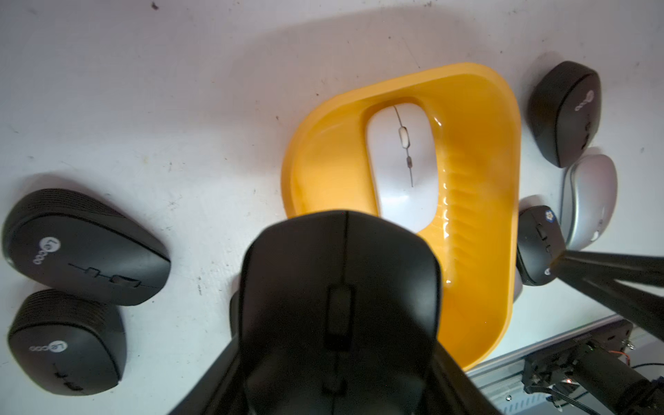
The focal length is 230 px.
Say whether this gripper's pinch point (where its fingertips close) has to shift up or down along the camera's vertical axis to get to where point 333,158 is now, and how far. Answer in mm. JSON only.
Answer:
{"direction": "up", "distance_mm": 86}

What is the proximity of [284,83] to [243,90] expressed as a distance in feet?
0.100

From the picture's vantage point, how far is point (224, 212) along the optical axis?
0.628 ft

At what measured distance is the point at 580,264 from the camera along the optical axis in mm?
133

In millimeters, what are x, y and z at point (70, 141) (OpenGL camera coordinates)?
(-177, 40, -156)

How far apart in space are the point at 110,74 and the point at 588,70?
0.375 metres

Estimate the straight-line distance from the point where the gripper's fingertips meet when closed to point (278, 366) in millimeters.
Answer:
35

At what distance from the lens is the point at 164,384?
0.226 meters

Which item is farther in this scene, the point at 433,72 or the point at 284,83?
the point at 284,83

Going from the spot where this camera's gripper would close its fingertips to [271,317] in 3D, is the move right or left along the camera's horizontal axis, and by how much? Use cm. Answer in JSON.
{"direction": "left", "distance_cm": 1.7}

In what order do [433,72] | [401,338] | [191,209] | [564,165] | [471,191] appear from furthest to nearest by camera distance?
[564,165] > [471,191] > [191,209] > [433,72] > [401,338]

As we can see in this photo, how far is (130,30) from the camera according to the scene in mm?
147

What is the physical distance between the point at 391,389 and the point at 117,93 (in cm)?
21.8

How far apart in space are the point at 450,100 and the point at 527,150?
0.429 ft

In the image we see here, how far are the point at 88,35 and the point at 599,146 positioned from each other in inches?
18.55

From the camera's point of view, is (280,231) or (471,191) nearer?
(280,231)

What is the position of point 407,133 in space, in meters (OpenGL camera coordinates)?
(0.059, 0.052, -0.182)

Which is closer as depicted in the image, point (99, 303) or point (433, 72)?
point (433, 72)

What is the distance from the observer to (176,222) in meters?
0.186

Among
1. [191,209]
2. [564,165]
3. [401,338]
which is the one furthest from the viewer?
[564,165]

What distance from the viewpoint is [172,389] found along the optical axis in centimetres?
23.0

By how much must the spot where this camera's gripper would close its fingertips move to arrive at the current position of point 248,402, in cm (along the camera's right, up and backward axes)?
(-2.2, 0.2, 3.5)

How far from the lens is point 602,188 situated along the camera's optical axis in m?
0.258

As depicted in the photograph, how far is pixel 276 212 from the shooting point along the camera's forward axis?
201 millimetres

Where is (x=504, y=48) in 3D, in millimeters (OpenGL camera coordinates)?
(152, 128, -204)

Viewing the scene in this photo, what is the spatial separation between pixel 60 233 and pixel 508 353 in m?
0.501

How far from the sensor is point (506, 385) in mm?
352
